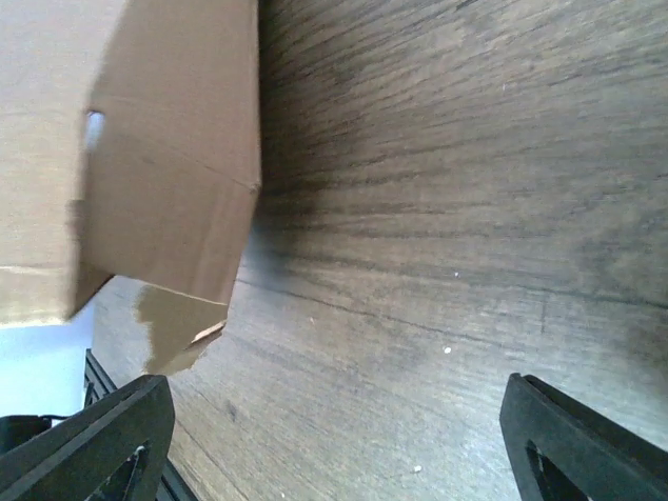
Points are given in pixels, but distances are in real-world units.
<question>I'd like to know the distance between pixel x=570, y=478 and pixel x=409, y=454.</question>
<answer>4.0 in</answer>
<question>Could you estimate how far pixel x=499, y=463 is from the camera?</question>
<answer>About 5.2 in.</answer>
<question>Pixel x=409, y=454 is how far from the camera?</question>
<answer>Roughly 6.4 in from the viewpoint.</answer>
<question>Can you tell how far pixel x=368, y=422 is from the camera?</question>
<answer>7.1 in or so.</answer>
